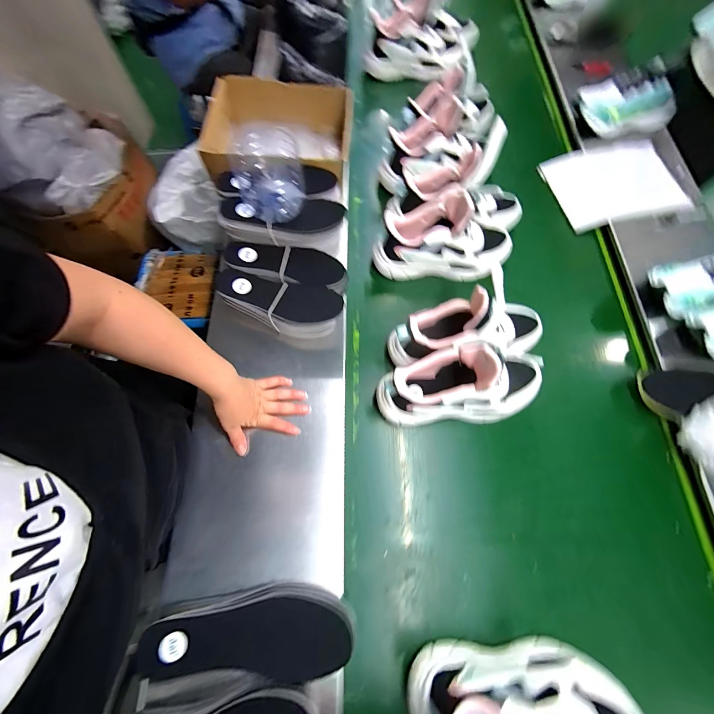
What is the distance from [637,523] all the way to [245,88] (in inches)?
41.57

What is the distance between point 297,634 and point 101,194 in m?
1.273

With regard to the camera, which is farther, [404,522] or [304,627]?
[404,522]

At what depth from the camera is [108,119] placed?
3.670 feet

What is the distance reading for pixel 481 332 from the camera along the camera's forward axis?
450 millimetres

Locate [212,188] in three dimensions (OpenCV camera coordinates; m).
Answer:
(-0.430, -0.502, 0.921)

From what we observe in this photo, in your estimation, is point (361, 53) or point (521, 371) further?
point (361, 53)

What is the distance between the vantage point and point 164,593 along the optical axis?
1.357 ft

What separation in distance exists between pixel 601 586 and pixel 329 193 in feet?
2.468

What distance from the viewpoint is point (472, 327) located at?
1.505 feet

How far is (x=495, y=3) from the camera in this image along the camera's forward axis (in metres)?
1.181

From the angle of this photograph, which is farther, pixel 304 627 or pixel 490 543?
pixel 490 543

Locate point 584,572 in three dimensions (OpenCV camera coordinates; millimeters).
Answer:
(338, 320, 459)

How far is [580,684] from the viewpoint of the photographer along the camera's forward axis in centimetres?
36.8

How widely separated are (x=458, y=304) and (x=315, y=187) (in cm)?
32.2

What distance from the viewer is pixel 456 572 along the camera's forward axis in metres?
0.451

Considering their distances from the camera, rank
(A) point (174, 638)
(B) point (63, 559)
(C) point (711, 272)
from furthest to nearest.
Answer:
1. (C) point (711, 272)
2. (A) point (174, 638)
3. (B) point (63, 559)

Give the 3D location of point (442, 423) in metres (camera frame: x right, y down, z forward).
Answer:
(0.145, 0.112, 0.524)

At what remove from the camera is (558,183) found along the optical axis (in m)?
0.706

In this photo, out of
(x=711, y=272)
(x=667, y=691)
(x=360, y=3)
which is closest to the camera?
(x=667, y=691)

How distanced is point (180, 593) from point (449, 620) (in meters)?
0.371

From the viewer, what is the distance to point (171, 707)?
36.3cm

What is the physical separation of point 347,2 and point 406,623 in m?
1.474
